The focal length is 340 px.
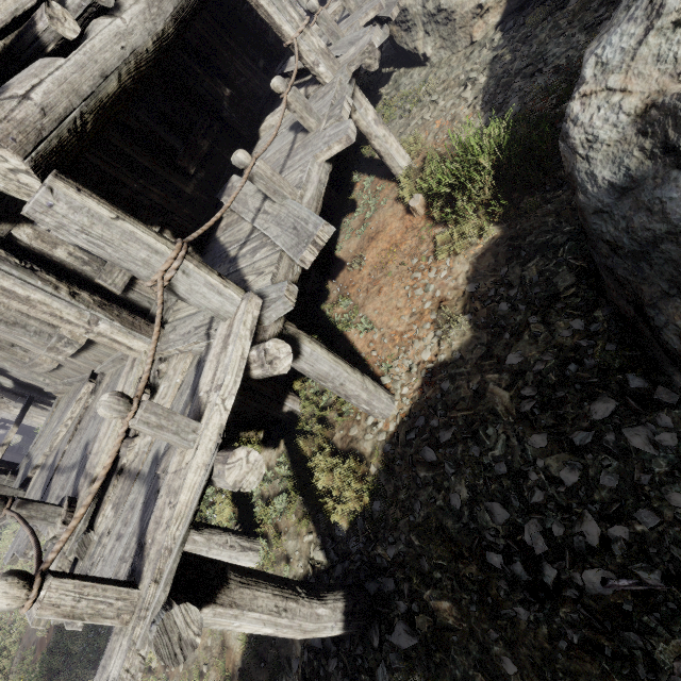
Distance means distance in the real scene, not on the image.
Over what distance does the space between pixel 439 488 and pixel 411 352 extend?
72.3 inches

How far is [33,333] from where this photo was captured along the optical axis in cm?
507

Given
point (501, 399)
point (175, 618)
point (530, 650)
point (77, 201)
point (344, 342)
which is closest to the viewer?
point (175, 618)

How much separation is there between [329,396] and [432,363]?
1891 millimetres

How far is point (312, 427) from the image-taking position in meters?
5.66

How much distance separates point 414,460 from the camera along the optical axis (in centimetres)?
415

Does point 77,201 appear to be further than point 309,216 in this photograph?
No

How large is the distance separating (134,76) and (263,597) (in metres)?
4.81

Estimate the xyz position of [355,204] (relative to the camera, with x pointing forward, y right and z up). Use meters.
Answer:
(7.62, 0.35, 3.03)

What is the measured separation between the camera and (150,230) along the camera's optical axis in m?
2.89

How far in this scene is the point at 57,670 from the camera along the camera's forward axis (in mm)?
7891

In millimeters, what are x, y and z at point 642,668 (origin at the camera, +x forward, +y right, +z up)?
(2326, 2061, -2243)

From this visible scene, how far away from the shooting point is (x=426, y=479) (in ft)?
12.9

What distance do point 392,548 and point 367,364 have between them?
2.49 m

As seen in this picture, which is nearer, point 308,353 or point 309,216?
point 309,216

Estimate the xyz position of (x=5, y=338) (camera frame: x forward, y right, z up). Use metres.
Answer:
(5.84, -5.74, 0.03)

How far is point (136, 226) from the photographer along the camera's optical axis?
280 centimetres

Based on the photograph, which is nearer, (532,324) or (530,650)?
(530,650)

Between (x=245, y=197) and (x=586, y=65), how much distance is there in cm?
402

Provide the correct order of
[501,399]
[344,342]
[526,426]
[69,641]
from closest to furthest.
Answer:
[526,426], [501,399], [344,342], [69,641]

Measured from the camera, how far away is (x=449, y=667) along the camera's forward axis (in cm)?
306

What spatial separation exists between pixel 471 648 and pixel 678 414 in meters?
2.65

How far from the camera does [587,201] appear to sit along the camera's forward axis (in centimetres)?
299
